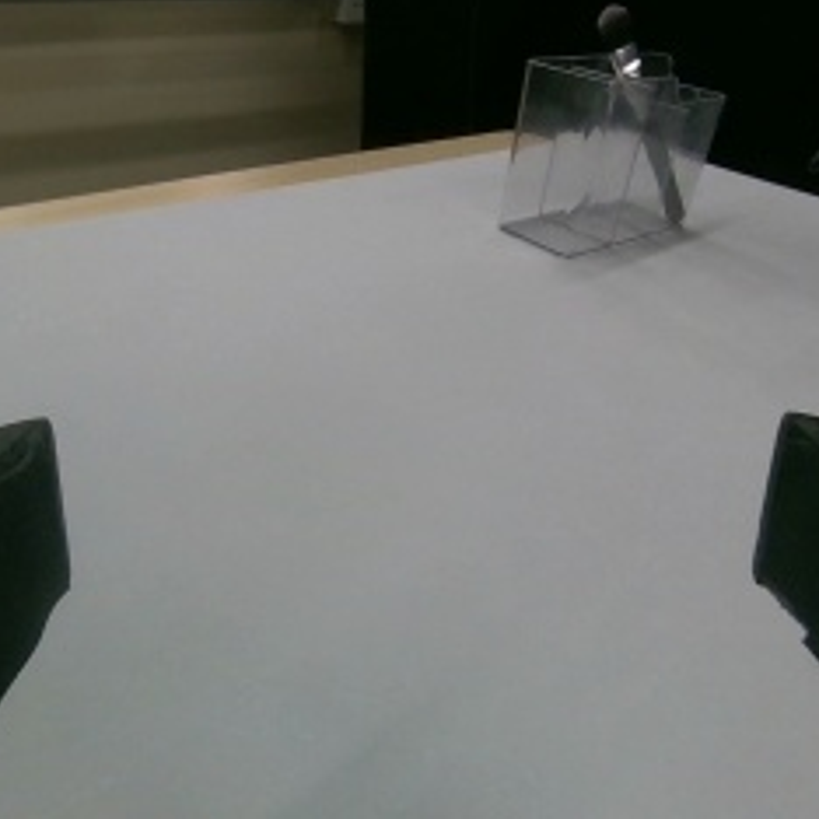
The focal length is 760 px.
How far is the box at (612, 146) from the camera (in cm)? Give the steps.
Actual size ~ 9.8 cm
Endpoints: (592, 250), (626, 78)
Size in the image = sqrt((626 - 592)**2 + (250 - 78)**2) = 175 px
Depth = focal length * actual size / size in the image = 760 * 9.8 / 175 = 42.6 cm
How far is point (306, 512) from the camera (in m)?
0.25
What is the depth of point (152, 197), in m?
0.55
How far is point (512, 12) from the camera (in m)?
1.19
